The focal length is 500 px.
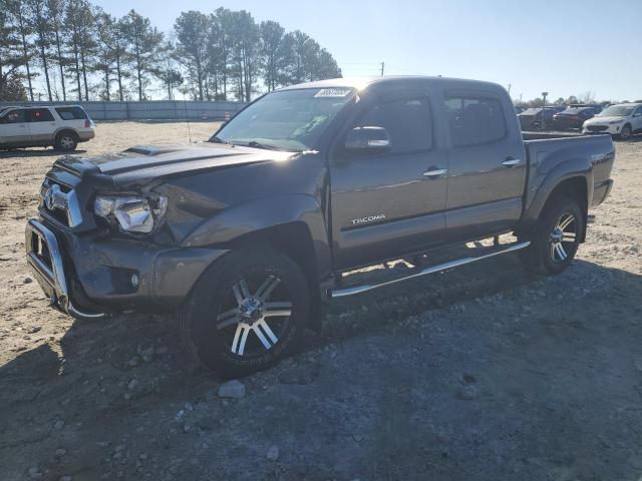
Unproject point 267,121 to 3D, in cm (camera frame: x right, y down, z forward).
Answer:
(-46, -102, 428)

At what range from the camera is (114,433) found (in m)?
2.84

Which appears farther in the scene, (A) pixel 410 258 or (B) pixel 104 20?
(B) pixel 104 20

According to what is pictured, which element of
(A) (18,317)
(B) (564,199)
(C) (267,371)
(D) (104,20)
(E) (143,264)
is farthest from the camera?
(D) (104,20)

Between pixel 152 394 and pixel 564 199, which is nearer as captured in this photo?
pixel 152 394

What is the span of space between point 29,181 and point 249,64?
60890mm

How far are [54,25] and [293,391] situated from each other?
188 ft

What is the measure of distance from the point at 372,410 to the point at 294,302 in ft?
2.94

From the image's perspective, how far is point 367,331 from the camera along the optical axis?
4129mm

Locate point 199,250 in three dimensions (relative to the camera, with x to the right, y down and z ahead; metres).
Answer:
(-0.72, 0.06, 2.96)

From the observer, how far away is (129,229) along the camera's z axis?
2926 millimetres

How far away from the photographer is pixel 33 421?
2.93m

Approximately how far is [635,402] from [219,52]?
221 feet

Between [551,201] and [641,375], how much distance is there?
91.3 inches

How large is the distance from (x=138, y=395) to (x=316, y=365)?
120 centimetres

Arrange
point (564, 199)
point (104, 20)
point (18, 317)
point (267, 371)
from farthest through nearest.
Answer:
1. point (104, 20)
2. point (564, 199)
3. point (18, 317)
4. point (267, 371)

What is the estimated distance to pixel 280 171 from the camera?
328cm

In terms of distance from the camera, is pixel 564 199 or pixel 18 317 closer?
pixel 18 317

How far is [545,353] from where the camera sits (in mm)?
3811

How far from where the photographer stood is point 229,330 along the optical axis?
10.8 ft

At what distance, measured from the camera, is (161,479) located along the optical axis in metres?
2.48

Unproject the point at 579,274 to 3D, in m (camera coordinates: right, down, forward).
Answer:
(2.86, 0.37, 5.54)

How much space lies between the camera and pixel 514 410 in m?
3.08
